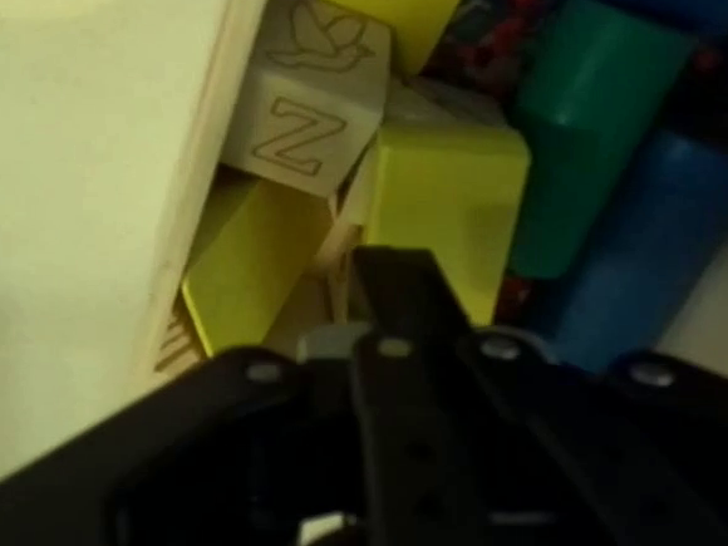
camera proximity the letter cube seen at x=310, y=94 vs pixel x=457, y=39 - the letter cube seen at x=310, y=94
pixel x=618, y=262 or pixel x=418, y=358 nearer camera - pixel x=418, y=358
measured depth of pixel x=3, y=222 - 9.2 inches
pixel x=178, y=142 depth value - 9.0 inches
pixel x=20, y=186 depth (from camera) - 9.0 inches
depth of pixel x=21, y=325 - 9.9 inches
